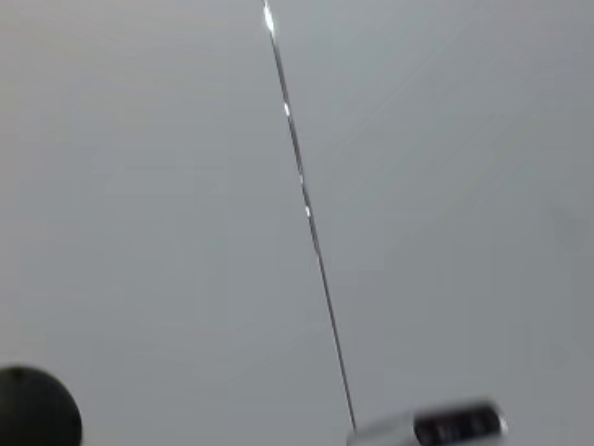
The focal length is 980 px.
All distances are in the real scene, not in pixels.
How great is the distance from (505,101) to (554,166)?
79 millimetres

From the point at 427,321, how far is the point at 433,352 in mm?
28

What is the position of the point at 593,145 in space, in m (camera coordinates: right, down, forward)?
(0.287, -0.075, 0.944)

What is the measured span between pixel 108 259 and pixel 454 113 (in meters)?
0.351

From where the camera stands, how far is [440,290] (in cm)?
90.1

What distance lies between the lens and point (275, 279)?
2.919ft

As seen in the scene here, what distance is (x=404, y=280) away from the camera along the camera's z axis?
900 millimetres

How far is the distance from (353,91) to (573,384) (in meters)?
0.339

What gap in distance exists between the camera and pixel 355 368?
88.0cm

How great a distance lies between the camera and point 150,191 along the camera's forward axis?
2.937ft

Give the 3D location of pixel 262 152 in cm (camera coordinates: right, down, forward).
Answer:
(-3.2, -6.6, 91.2)

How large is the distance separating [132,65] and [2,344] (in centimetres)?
27.3

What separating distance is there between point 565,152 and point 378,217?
0.645 feet

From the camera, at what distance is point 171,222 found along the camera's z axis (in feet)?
2.926

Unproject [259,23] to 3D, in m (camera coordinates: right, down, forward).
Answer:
(-0.036, -0.190, 0.936)

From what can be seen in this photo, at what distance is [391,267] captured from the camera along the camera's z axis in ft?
2.957

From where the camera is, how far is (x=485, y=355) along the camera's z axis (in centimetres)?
89.2

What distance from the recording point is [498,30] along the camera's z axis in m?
0.961

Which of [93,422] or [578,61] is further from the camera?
[578,61]
